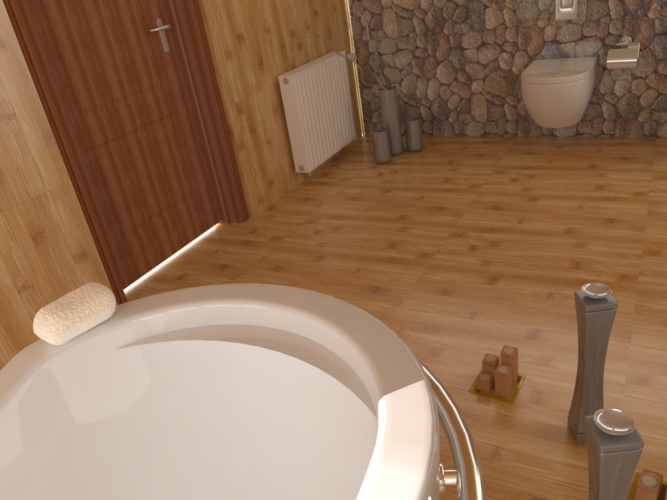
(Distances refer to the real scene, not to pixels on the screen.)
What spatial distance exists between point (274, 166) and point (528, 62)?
1.74 m

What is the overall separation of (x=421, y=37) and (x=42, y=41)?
8.06ft

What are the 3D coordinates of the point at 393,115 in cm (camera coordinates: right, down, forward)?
(40, -89, 383)

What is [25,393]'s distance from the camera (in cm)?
109

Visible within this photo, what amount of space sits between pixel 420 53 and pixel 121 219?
2.35 m

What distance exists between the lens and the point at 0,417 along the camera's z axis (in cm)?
105

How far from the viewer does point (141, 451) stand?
1285 mm

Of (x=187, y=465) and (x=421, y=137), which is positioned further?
(x=421, y=137)

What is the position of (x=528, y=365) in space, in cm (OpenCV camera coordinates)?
(65, 38, 191)

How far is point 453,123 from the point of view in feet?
13.4

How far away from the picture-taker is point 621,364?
1.85m

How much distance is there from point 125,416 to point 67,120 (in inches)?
63.4

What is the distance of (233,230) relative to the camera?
128 inches

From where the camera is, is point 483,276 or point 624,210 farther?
point 624,210

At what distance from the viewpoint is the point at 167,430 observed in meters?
1.30

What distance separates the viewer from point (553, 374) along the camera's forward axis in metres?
1.86

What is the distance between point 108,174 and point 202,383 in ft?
5.45

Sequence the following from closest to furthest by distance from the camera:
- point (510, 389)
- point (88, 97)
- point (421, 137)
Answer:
point (510, 389) < point (88, 97) < point (421, 137)

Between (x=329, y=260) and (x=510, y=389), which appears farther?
(x=329, y=260)

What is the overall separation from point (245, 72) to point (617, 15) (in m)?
2.15

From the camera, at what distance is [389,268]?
8.57 feet

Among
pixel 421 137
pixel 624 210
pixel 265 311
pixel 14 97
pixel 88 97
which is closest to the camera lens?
pixel 265 311

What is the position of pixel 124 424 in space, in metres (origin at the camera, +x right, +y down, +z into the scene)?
(-0.45, 0.38, 1.25)
